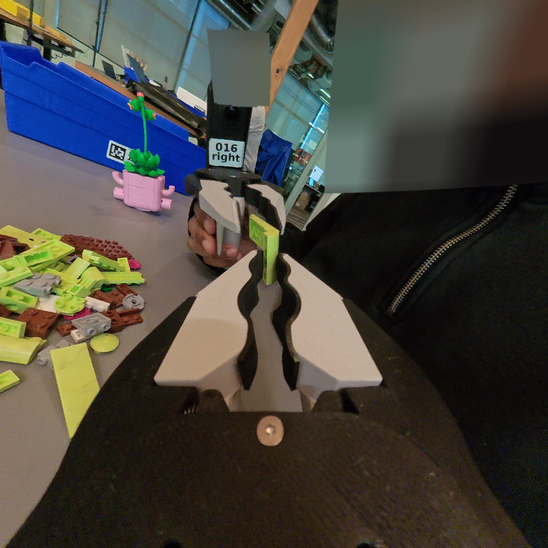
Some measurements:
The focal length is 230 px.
Query: What's the camera depth reading for pixel (202,508)? Answer in mm.
Result: 40 millimeters
Query: Q: distance between pixel (323,35) and pixel (202,508)? Answer in mm.
Result: 4426 millimeters
Query: Range to pixel (323,35)? Answer in mm.
Result: 3033 millimeters
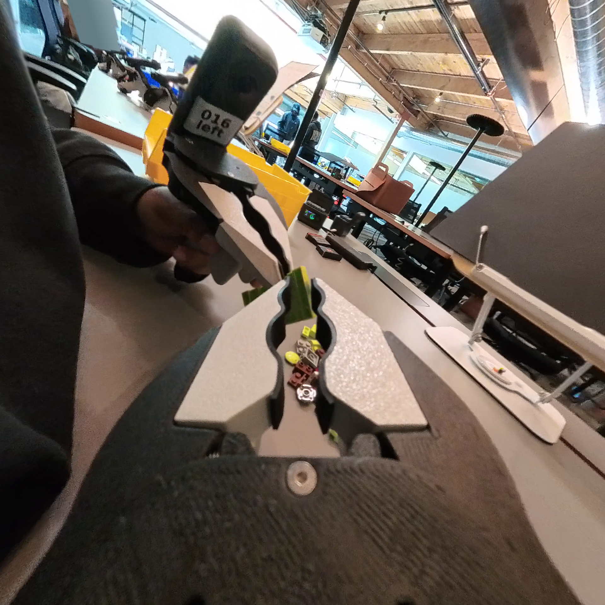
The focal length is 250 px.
Query: What's the camera depth reading for pixel (212,66)? Answer in mm.
Result: 170 millimeters
Query: Q: distance between pixel (109,122) and pixel (593,101)? Answer in mm.
Result: 4550 millimeters
Query: Range to pixel (593,101)? Answer in mm.
Result: 2746 millimeters
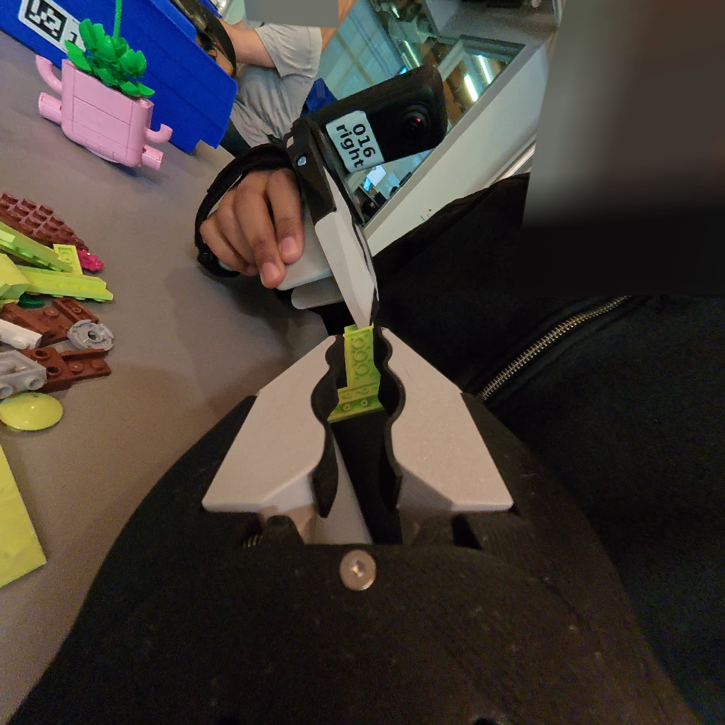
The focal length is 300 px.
Query: What's the camera depth reading for pixel (679,544)? Answer in mm.
Result: 132 millimeters
Query: Q: distance between pixel (39,195) and pixel (679,544)? Answer in mm.
Result: 372 millimeters
Query: Range to pixel (445,365)? Answer in mm.
Result: 232 millimeters
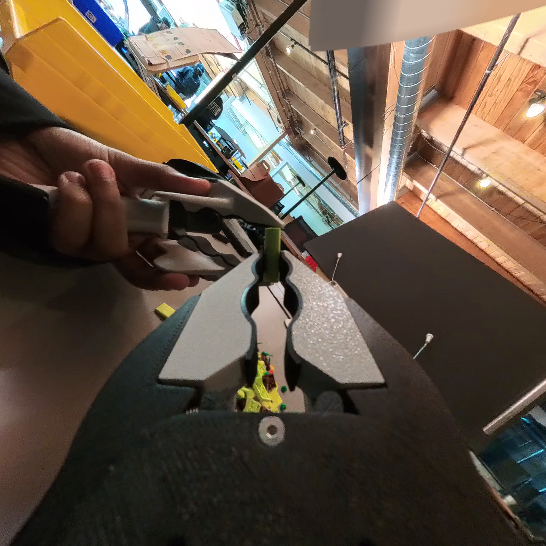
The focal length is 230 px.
Query: What's the camera depth reading for pixel (65,285)? Answer in mm.
Result: 164 millimeters
Query: Q: distance between pixel (478,176) and pixel (373,79)? Answer in mm.
Result: 2105 millimeters
Query: Range to pixel (478,176)? Answer in mm.
Result: 3336 millimeters
